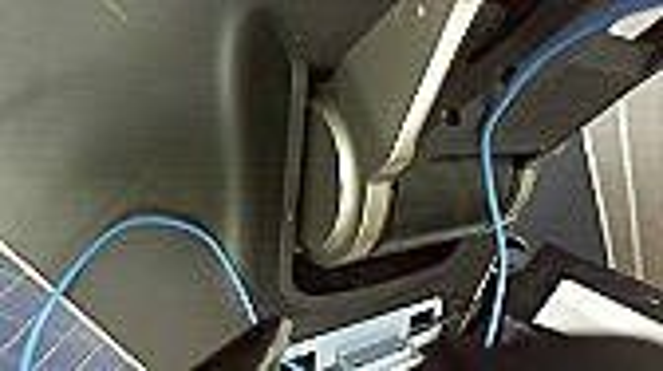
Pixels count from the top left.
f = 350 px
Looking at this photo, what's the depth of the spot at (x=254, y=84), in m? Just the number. 0.231
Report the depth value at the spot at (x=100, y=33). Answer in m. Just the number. 0.197
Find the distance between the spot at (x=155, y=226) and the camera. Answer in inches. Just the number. 9.0
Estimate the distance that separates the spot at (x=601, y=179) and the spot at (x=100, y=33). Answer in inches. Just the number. 64.2
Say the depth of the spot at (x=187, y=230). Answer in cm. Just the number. 24.0
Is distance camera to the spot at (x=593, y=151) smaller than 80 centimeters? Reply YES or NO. NO.
